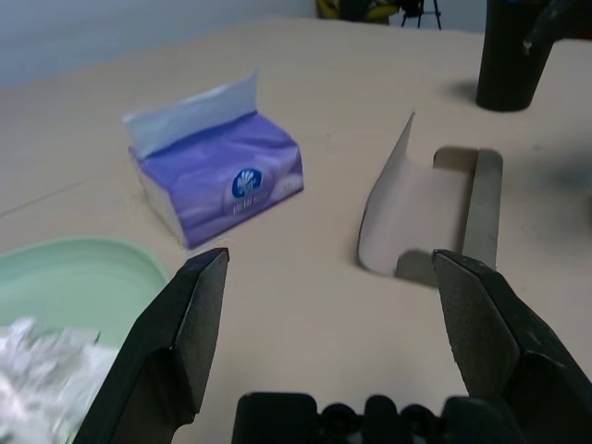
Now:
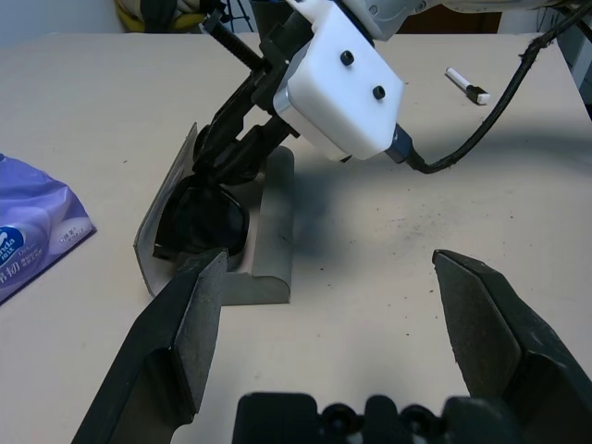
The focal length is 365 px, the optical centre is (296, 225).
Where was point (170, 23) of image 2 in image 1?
[364, 13]
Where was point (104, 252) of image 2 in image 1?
[311, 208]
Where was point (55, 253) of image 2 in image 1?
[273, 199]
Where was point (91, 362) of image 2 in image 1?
[299, 294]
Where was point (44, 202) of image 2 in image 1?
[281, 155]
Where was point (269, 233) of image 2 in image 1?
[480, 229]
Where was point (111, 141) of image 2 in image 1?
[316, 115]
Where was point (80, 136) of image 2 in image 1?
[290, 106]
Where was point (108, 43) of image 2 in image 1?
[313, 28]
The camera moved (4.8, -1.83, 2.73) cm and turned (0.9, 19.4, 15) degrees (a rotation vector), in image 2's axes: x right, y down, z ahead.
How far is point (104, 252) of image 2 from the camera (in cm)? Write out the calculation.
Match in image 1: (311, 208)
Lens distortion: small
Without the rotation = (311, 208) rotated by (-0.9, -19.4, -15) degrees = (181, 226)
Parallax in x = 181 - 104 = 77 px
Pixels from centre = 181 - 296 = -115 px
Depth = (focal length * move right - pixels from centre * move ahead) / parallax = (365 * 4.8 - (-115) * 2.73) / 77 = (1752 - (-313.95)) / 77 = 2065.95 / 77 = 26.8 cm
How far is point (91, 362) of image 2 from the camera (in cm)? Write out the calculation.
Match in image 1: (299, 294)
Lens distortion: small
Without the rotation = (299, 294) rotated by (-0.9, -19.4, -15) degrees = (192, 317)
Parallax in x = 192 - 91 = 101 px
Pixels from centre = 192 - 296 = -104 px
Depth = (focal length * move right - pixels from centre * move ahead) / parallax = (365 * 4.8 - (-104) * 2.73) / 101 = (1752 - (-283.92)) / 101 = 2035.92 / 101 = 20.2 cm
